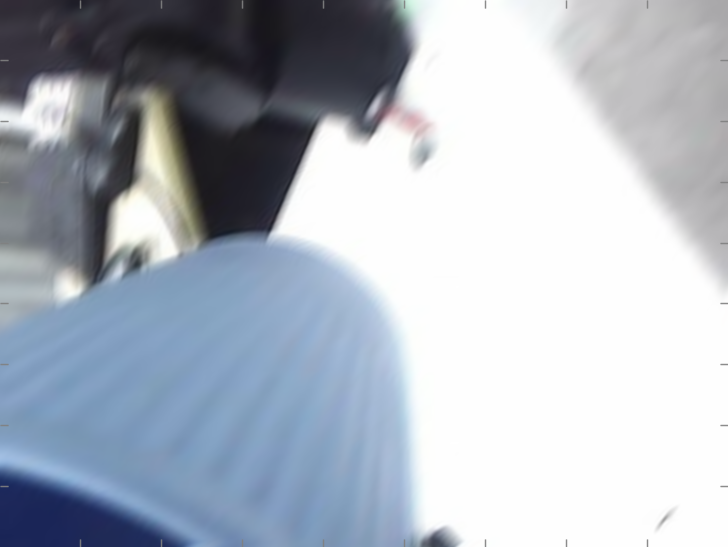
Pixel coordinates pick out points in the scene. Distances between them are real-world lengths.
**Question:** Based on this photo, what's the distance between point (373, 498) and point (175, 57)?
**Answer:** 0.303 metres

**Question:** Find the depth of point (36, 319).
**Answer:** 0.103 metres

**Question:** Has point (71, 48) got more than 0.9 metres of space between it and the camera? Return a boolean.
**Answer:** false

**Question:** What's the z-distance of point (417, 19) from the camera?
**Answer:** 0.422 metres

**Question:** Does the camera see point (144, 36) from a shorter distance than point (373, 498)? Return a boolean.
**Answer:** false

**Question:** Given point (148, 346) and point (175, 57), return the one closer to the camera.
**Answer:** point (148, 346)

